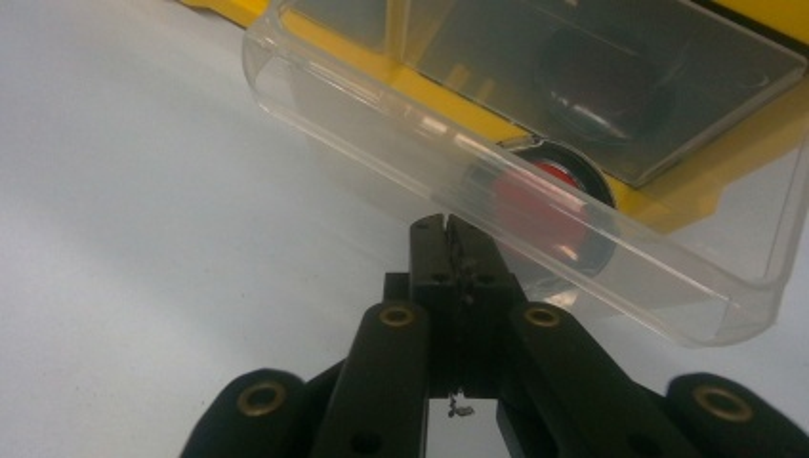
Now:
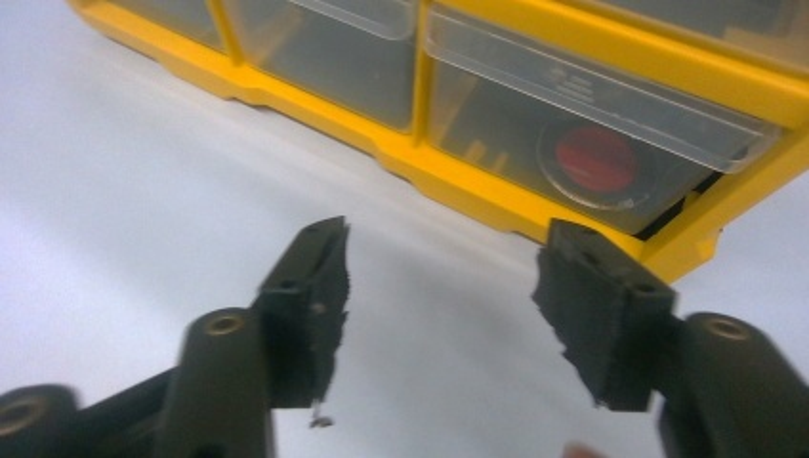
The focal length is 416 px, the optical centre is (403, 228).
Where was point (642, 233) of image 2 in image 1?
[637, 182]
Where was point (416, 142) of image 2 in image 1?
[394, 63]
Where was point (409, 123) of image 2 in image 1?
[382, 38]
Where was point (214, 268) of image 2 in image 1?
[153, 203]
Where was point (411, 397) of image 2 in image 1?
hidden
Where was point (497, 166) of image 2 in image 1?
[481, 95]
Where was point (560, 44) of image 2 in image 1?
out of view
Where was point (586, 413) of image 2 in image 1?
hidden
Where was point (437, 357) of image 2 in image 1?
hidden
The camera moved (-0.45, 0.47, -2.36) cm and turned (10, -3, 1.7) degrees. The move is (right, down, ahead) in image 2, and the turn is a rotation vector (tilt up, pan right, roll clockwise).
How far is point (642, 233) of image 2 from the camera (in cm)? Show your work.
Match in image 1: (637, 182)
Lens distortion: small
Without the rotation = (637, 182) rotated by (-10, 3, -1.7) degrees = (665, 247)
Parallax in x = 665 − 642 = 23 px
Pixels from centre = 665 − 403 = 262 px
Depth = (focal length × move right − pixels from centre × move ahead) ÷ parallax = (416 × (-0.45) − 262 × (-2.36)) ÷ 23 = (-187.2 − (-618.32)) ÷ 23 = 431.12 ÷ 23 = 18.7 cm
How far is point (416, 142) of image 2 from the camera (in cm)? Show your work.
Match in image 1: (394, 63)
Lens distortion: small
Without the rotation = (394, 63) rotated by (-10, 3, -1.7) degrees = (412, 142)
Parallax in x = 412 − 416 = -4 px, too small to triangulate
Estimated depth ≈ 21.4 cm
